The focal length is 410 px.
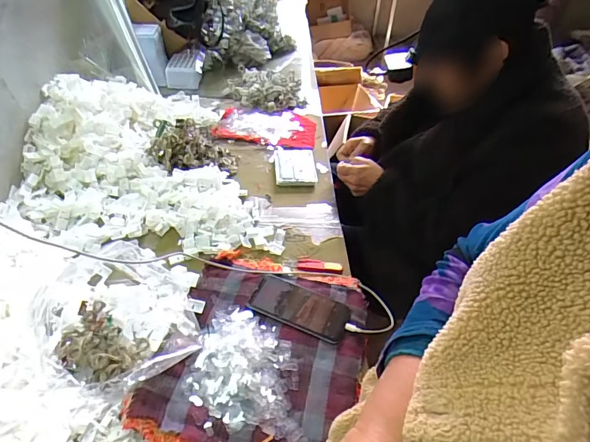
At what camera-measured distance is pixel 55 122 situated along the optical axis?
0.88m

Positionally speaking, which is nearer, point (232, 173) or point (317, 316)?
point (317, 316)

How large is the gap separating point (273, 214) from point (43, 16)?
2.262 ft

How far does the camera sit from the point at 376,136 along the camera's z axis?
99.6 centimetres

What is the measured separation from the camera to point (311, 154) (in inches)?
40.88

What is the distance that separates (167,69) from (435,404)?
132.7 cm

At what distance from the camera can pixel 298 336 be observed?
2.079 feet

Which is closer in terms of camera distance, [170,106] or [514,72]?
[514,72]

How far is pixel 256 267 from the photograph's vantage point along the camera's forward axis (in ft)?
2.45

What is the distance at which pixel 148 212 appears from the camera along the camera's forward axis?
818 millimetres

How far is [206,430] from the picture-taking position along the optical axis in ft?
1.71

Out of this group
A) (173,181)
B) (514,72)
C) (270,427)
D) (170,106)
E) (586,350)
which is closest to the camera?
(586,350)

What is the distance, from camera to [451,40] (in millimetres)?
775

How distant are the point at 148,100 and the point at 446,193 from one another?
0.80 meters

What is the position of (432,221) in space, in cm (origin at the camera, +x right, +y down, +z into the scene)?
(26.4, 0.1, 78.7)

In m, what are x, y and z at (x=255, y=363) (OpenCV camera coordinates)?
(-0.057, 0.207, 0.591)

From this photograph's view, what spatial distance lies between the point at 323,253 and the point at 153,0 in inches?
48.66

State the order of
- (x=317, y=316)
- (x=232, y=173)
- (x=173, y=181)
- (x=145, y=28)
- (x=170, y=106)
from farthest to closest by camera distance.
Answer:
1. (x=145, y=28)
2. (x=170, y=106)
3. (x=232, y=173)
4. (x=173, y=181)
5. (x=317, y=316)

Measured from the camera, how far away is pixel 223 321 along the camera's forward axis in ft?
2.12

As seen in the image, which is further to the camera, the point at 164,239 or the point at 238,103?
the point at 238,103

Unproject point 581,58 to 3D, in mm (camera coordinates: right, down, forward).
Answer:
(1559, -884, 2221)

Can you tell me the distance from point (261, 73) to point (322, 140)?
0.43 m

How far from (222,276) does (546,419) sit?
0.57m
